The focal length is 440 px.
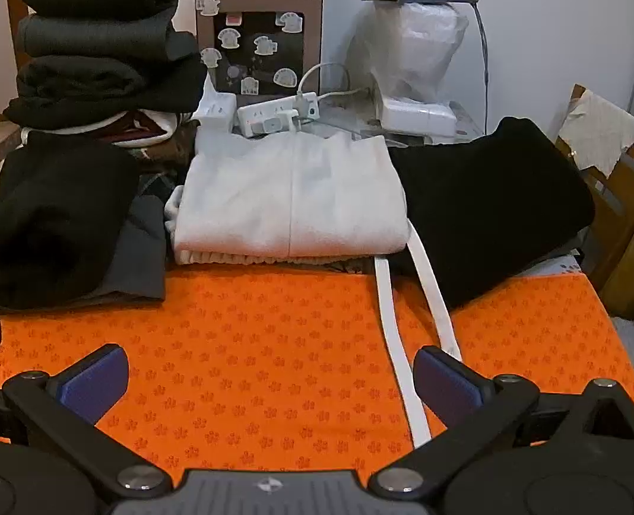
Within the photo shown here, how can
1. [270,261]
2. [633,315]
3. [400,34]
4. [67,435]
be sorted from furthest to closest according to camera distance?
1. [633,315]
2. [400,34]
3. [270,261]
4. [67,435]

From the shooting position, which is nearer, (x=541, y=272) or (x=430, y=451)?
(x=430, y=451)

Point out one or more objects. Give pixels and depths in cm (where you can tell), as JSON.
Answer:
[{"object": "orange mat", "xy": [273, 356], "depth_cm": 42.9}, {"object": "white power strip", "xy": [279, 113], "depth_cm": 86.2}, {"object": "white folded garment", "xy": [291, 202], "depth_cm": 51.2}, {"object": "water dispenser", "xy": [259, 24]}, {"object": "black garment", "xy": [487, 207], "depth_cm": 51.2}]

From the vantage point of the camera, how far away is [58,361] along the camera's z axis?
1.277ft

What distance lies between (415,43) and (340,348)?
23.06 inches

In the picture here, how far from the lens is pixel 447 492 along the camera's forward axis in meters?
0.056

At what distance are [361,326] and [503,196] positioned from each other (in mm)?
243

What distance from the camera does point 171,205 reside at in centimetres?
53.2

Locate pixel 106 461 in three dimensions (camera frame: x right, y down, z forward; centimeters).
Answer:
(-3.2, 3.2, 5.9)

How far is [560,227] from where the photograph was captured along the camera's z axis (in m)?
0.529

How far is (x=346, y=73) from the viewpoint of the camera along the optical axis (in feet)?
3.565

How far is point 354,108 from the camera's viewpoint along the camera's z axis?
1.013 metres

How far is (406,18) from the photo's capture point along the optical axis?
71.2 cm

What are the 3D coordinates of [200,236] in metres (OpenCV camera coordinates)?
(-0.127, -0.023, 0.474)

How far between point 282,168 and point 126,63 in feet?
0.796

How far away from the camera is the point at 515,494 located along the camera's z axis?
5.3cm

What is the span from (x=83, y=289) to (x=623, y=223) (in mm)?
1164
